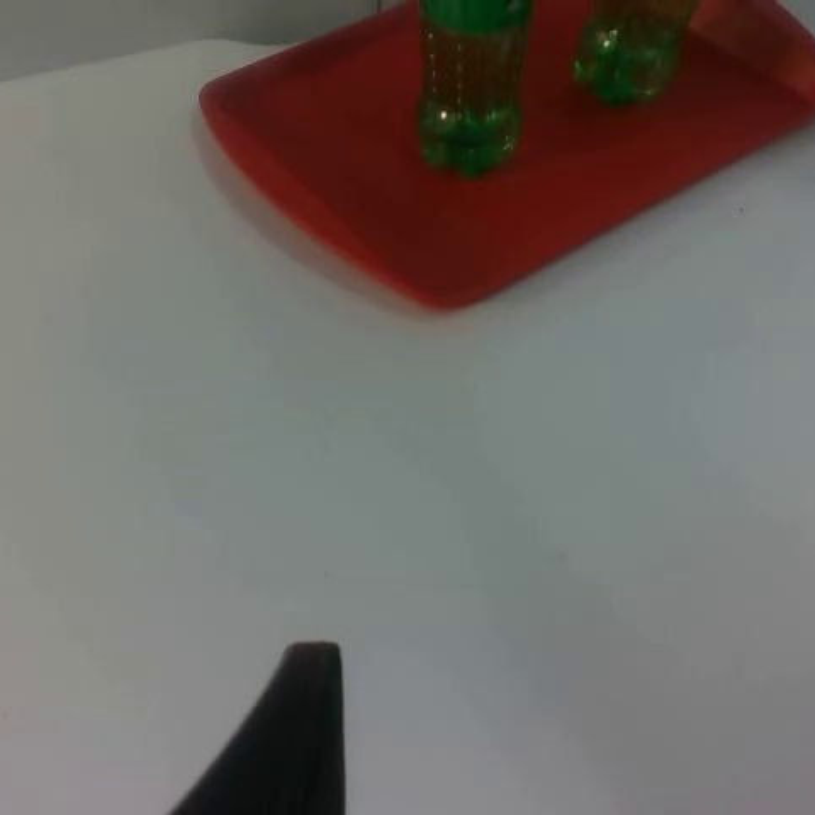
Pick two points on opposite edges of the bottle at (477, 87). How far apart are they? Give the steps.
Real size ≈ 5.5 cm
Edges: (423, 87), (518, 88)
Size in the image = √((518 − 423)² + (88 − 87)²) = 95 px
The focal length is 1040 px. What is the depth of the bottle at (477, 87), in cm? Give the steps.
Distance from the camera = focal length × real size ÷ size in the image = 1040 × 5.5 ÷ 95 = 60.2 cm
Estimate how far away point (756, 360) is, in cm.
54.0
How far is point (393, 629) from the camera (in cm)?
44.2
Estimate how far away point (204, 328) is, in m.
0.557
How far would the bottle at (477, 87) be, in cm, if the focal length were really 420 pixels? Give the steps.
Distance from the camera = focal length × real size ÷ size in the image = 420 × 5.5 ÷ 95 = 24.3 cm
